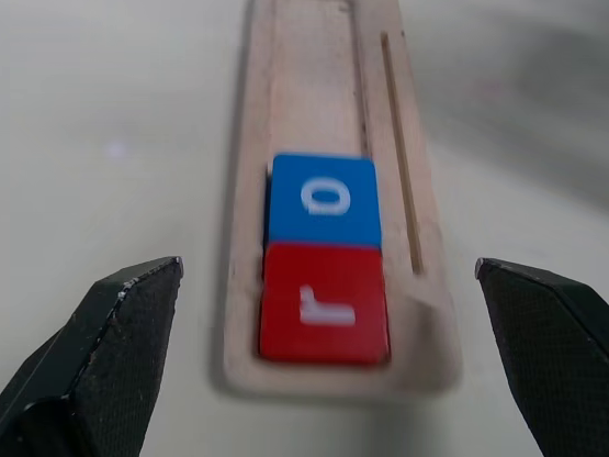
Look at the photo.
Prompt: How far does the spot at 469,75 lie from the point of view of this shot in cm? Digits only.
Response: 16.2

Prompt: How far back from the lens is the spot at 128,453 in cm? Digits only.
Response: 6.9

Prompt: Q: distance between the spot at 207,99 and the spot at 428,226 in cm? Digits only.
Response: 8.3

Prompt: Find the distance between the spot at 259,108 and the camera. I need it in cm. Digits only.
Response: 14.2

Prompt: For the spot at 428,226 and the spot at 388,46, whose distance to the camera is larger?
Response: spot at 388,46

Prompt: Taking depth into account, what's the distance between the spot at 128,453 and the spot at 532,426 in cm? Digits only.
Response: 7.1

